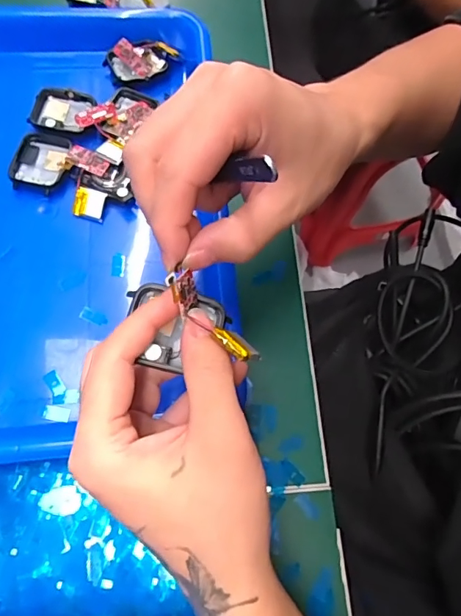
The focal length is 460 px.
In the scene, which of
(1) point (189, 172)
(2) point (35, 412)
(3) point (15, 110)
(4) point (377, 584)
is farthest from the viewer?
(4) point (377, 584)

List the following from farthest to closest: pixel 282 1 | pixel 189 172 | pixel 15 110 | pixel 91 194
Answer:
pixel 282 1, pixel 15 110, pixel 91 194, pixel 189 172

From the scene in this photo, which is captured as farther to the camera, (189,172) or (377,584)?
(377,584)

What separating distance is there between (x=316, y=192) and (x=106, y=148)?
177 millimetres

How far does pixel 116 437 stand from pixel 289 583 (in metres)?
0.16

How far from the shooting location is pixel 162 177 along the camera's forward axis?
0.18 m

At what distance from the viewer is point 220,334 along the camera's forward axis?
0.636ft

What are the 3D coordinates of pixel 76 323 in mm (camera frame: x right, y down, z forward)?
(-98, 10, 293)

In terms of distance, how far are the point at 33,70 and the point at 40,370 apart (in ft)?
0.81

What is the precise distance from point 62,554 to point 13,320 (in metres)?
0.14

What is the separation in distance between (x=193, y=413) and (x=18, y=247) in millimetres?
199

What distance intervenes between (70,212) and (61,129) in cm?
6.6

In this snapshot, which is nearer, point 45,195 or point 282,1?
point 45,195

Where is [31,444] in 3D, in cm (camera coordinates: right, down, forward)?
(-10.8, 7.4, 24.8)

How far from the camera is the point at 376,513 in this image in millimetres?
389

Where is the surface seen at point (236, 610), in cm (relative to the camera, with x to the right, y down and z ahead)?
(0.2, 11.7, 17.7)

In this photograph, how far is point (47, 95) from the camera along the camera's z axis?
346mm

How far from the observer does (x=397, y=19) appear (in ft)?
1.82

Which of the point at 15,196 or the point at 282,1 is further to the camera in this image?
the point at 282,1

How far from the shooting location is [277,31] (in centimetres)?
70.1

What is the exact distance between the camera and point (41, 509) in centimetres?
26.0

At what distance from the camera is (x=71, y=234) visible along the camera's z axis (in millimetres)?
315

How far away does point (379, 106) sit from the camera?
25.7 centimetres
